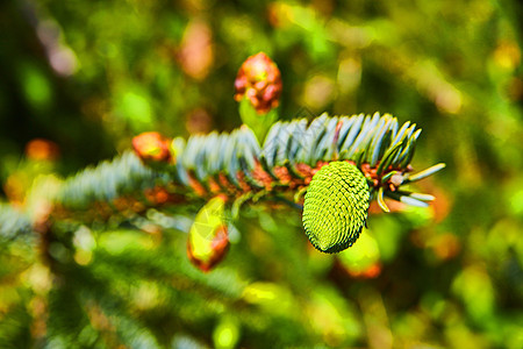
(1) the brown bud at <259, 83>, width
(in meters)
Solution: About 0.014 m
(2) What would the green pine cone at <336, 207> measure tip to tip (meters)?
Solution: About 0.024 m
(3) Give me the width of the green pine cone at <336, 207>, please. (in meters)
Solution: About 0.017 m
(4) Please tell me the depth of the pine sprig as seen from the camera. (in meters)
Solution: About 0.241 m
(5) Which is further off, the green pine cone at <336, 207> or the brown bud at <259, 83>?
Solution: The brown bud
